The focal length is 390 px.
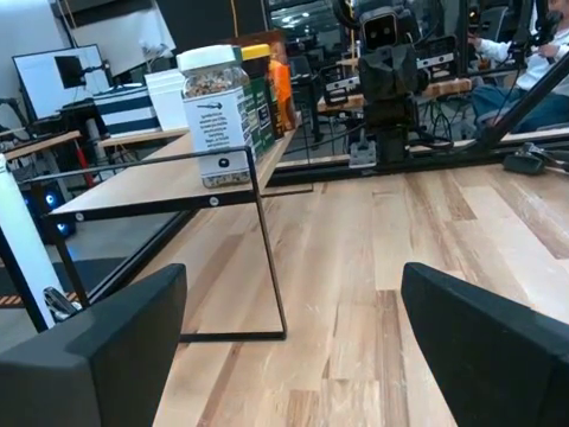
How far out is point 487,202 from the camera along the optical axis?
1.806 ft

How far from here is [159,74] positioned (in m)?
2.250

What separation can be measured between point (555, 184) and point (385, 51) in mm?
309

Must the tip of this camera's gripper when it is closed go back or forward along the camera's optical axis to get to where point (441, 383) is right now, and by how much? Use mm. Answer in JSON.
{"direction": "back", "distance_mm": 19}

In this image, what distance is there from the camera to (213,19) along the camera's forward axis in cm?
496.1

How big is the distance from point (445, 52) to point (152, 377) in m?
0.576

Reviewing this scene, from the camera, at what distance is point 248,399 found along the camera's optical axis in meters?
0.294

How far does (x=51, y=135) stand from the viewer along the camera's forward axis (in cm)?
378.0

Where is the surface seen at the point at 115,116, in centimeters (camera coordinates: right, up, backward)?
(-110.4, 63.1, -244.9)

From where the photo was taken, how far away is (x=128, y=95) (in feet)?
7.736

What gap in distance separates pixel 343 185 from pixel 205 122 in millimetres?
456

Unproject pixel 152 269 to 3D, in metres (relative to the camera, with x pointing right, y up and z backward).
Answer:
(-0.185, -0.079, -0.527)

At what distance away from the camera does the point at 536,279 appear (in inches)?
14.79

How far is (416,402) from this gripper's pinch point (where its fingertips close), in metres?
0.214

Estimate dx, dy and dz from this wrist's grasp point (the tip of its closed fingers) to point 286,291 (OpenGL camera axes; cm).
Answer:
(-0.3, -6.6, -31.6)

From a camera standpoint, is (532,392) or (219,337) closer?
(532,392)

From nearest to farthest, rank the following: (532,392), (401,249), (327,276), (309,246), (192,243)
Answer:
(532,392) → (327,276) → (401,249) → (309,246) → (192,243)

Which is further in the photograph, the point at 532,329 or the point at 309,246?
the point at 309,246

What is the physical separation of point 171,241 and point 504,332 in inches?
23.16

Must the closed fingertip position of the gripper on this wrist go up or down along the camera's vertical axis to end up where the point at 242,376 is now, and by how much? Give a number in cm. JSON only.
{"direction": "down", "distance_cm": 11.6}

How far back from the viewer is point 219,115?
295 millimetres

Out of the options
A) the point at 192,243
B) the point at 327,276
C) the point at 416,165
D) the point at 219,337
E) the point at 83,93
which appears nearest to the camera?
the point at 219,337

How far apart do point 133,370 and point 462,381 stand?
68 millimetres

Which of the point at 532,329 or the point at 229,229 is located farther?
the point at 229,229

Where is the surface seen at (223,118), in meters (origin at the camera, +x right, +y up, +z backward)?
(-0.048, 0.074, -0.295)

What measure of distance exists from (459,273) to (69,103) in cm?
494.6

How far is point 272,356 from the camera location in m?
0.333
